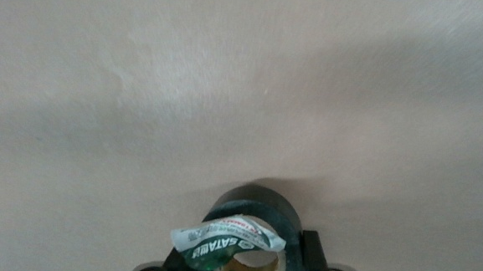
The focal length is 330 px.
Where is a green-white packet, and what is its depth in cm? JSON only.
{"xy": [222, 243], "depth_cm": 12.5}
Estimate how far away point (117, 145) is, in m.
0.175
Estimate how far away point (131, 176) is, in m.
0.178
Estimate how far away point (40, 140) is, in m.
0.181
